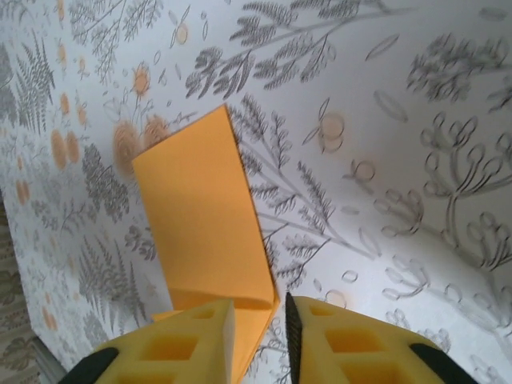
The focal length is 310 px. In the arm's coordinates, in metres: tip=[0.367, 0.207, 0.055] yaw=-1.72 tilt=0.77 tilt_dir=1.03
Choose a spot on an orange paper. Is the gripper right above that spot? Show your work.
Orange paper: at (190, 175)
Going straight down, the gripper lands at: (333, 265)
Offset right in the image ≈ -0.088 m
Offset up in the image ≈ 0.030 m
Image right, in the arm's axes = (cos(yaw), sin(yaw)) = (cos(-1.72), sin(-1.72)) = (-0.149, -0.989)
Image up, in the arm's axes = (-sin(yaw), cos(yaw)) = (0.989, -0.149)
Move = offset right × image right + offset up × image up = -0.088 × (-0.149, -0.989) + 0.030 × (0.989, -0.149) = (0.043, 0.083) m
New position = tip + move = (0.367, 0.207) + (0.043, 0.083) = (0.410, 0.290) m
Length of the move = √(0.043² + 0.083²) = 0.093 m
Lined up (within 0.02 m)? 0.093 ≥ 0.02, so no
